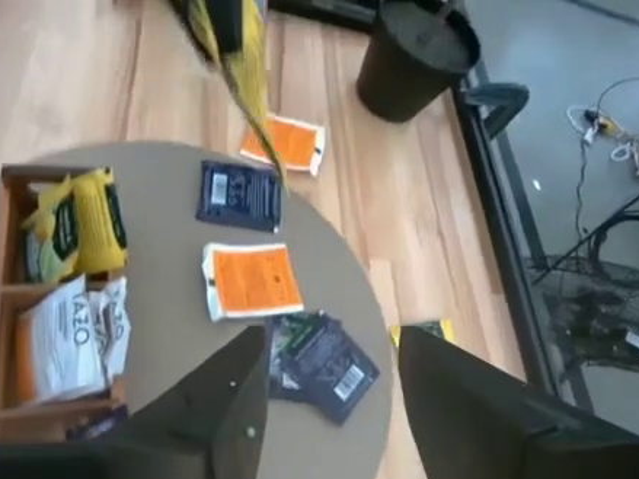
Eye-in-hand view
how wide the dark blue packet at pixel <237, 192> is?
~7.4 cm
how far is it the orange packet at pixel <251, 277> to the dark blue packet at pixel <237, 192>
~8.4 cm
